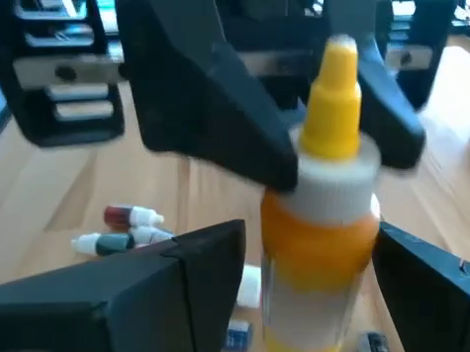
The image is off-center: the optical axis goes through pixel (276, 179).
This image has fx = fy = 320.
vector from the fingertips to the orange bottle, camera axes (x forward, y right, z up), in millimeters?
-30, -1, 8
